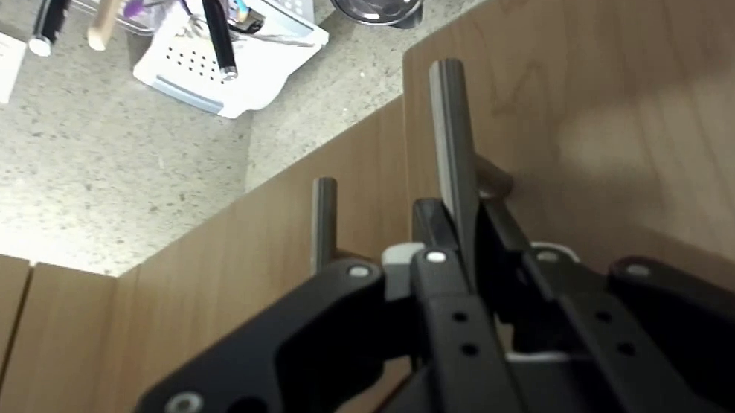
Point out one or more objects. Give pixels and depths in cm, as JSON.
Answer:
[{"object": "bar handle", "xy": [451, 119], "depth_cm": 16.8}]

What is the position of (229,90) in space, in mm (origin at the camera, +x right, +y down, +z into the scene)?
(-265, -224, 1040)

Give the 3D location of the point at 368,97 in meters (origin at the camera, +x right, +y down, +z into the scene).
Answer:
(0.002, -0.166, 0.824)

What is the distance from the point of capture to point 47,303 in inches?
19.35

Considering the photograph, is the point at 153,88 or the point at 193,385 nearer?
the point at 193,385

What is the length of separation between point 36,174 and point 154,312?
1.583ft

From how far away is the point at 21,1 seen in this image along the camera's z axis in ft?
2.807

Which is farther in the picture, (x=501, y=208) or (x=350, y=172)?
(x=350, y=172)

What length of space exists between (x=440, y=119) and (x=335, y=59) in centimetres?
79.4

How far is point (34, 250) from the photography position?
75.9 cm

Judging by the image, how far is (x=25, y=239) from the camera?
756 mm

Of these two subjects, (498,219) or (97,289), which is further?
(97,289)

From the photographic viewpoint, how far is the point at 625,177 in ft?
0.589

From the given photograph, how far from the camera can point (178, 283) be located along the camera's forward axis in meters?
0.426

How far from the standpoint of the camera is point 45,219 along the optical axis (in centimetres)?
78.0

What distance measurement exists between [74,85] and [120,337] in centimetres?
55.7

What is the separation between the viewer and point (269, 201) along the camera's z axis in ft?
1.163

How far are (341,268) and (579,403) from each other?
55 millimetres
